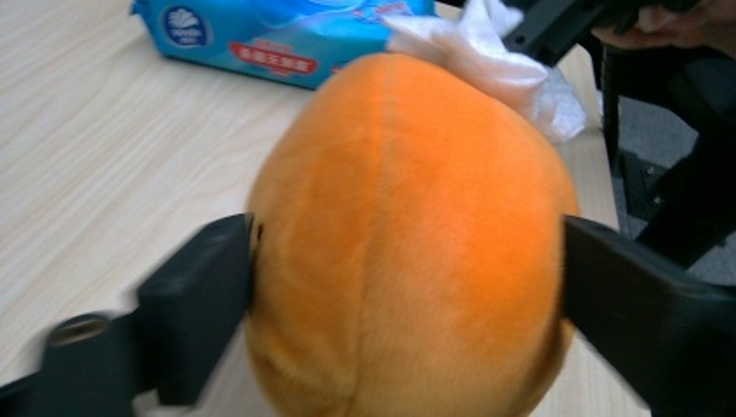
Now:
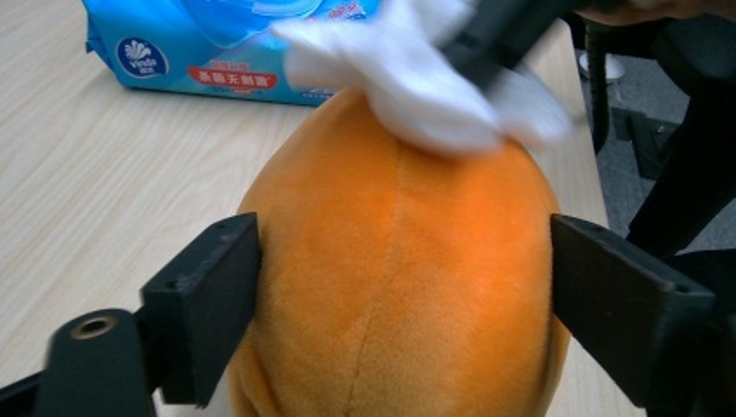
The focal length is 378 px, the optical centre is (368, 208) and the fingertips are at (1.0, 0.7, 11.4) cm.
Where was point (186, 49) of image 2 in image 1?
[232, 24]
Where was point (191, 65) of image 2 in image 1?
[234, 40]
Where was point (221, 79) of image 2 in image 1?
[261, 58]
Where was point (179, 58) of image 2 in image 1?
[224, 32]
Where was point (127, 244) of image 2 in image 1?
[156, 205]
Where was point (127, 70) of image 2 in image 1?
[169, 37]
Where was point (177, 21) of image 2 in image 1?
out of view
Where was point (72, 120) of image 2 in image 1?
[105, 79]
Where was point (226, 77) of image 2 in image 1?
[267, 57]
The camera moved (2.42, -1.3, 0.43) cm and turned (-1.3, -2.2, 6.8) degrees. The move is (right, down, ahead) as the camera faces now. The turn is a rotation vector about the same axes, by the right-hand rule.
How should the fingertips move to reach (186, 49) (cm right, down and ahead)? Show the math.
Same point in image 1: (232, 24)
Lens distortion: small
With the camera's turn undone = (232, 24) rotated by (1.3, 2.2, -6.8) degrees = (226, 33)
Parallax in x = 226 - 186 = 40 px
Pixels from centre = 226 - 368 = -142 px
Depth = (focal length * move right - pixels from centre * move ahead) / parallax = (378 * 2.42 - (-142) * 0.43) / 40 = (914.76 - (-61.06)) / 40 = 975.82 / 40 = 24.4 cm
Right of the camera = (x - centre x) * depth / focal length = (186 - 368) * 24.4 / 378 = -11.7 cm
Down from the camera = (y - centre y) * depth / focal length = (49 - 208) * 24.4 / 378 = -10.3 cm
From the fingertips = (right, down, depth) - fingertips = (-11.7, -10.3, 24.4) - (1.0, 0.7, 11.4) = (-12.7, -11.0, 13.0) cm
Would closing now pinch that exact spot? no
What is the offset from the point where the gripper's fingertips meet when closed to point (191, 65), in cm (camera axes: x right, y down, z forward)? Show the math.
Same point in image 1: (234, 40)
Lens distortion: small
With the camera's turn undone = (234, 40) rotated by (1.3, 2.2, -6.8) degrees = (230, 48)
Parallax in x = 230 - 191 = 39 px
Pixels from centre = 230 - 368 = -138 px
Depth = (focal length * move right - pixels from centre * move ahead) / parallax = (378 * 2.42 - (-138) * 0.43) / 39 = (914.76 - (-59.34)) / 39 = 974.1 / 39 = 25.0 cm
Right of the camera ~ -11.8 cm
Down from the camera ~ -9.6 cm
From the fingertips = (right, down, depth) - fingertips = (-11.8, -9.6, 25.0) - (1.0, 0.7, 11.4) = (-12.8, -10.3, 13.6) cm
Would closing now pinch that exact spot? no
